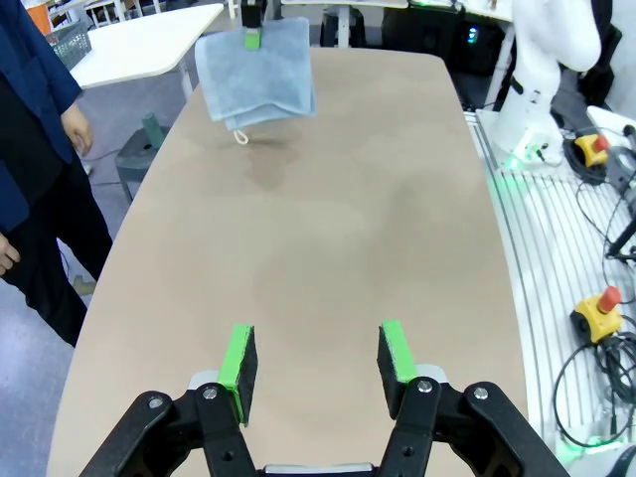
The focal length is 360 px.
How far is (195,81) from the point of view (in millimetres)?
2481

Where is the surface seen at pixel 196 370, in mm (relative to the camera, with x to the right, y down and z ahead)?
(-145, 151, 400)

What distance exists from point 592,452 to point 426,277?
16.53 inches

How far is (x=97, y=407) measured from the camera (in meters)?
0.367

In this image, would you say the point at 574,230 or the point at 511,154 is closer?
the point at 574,230

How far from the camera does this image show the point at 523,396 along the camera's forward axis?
0.363m

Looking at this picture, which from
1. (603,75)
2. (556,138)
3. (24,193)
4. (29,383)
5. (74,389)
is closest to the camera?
(74,389)

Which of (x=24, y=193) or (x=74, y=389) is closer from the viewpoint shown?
(x=74, y=389)

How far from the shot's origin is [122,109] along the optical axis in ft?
7.619

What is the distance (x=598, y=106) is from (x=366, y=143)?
3227mm

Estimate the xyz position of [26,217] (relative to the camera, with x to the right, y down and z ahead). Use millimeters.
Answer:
(-651, -63, 619)

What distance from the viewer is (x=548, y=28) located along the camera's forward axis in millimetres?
499

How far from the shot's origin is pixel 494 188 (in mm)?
743

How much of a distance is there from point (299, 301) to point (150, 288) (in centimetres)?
21.1

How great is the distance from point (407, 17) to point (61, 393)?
2.439 meters

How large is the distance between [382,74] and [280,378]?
693 millimetres

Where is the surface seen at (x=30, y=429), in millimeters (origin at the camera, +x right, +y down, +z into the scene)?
(-1271, 819, 1069)

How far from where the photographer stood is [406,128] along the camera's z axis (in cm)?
64.6

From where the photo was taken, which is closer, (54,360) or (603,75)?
(54,360)

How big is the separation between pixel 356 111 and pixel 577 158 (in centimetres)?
64.7

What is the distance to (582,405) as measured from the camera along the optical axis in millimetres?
460

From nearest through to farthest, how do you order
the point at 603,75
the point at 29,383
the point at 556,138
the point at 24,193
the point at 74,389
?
the point at 74,389, the point at 24,193, the point at 556,138, the point at 29,383, the point at 603,75

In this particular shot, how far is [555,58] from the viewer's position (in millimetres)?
560
